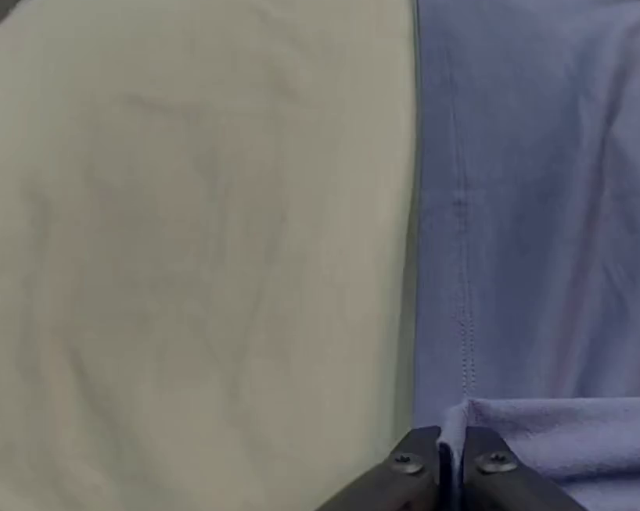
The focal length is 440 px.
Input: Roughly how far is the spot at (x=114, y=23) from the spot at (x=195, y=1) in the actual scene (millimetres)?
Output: That's roughly 102 millimetres.
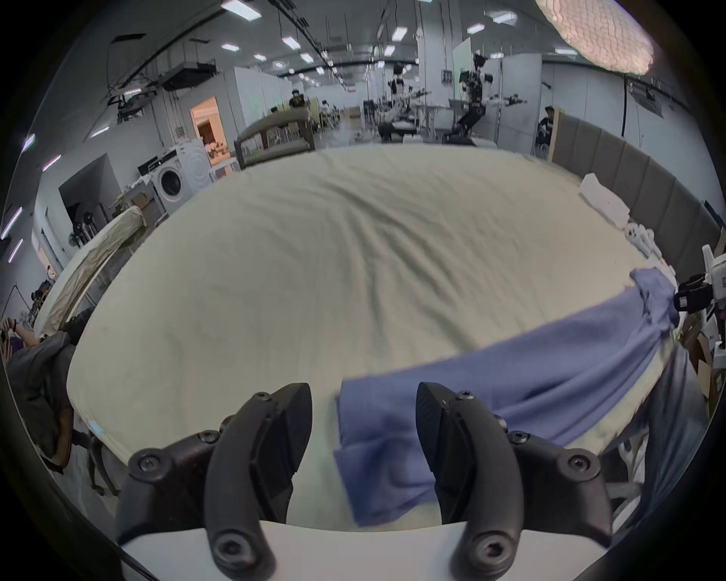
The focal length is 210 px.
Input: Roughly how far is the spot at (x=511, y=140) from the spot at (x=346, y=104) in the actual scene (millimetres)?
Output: That's roughly 5580 millimetres.
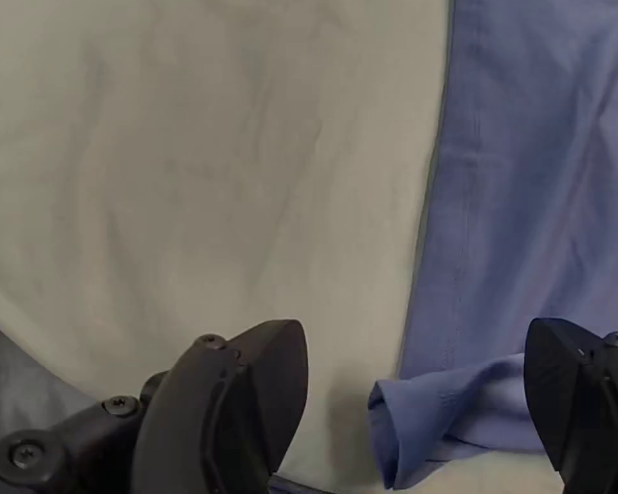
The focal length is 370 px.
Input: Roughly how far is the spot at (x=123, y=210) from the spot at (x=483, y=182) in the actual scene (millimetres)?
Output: That's roughly 190 millimetres.
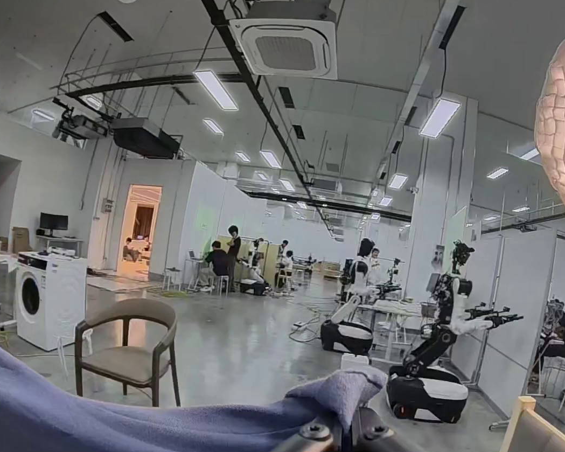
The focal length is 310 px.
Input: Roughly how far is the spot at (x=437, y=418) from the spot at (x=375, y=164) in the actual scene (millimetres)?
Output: That's roughly 7236 millimetres.
